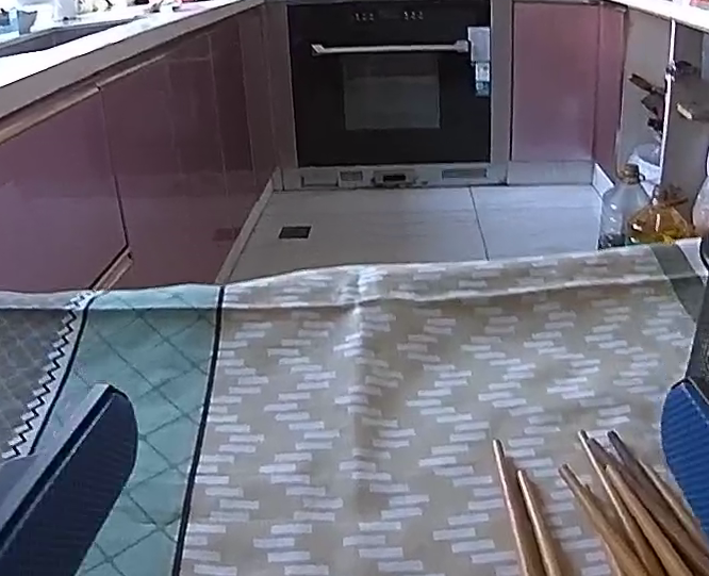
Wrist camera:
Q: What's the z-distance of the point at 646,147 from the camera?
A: 185.2 centimetres
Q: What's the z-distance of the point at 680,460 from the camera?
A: 10.1 centimetres
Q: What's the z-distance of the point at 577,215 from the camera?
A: 221.1 centimetres
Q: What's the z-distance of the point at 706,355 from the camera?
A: 23.3 centimetres
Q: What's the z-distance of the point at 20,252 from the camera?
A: 80.7 centimetres
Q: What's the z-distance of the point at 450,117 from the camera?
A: 237.8 centimetres
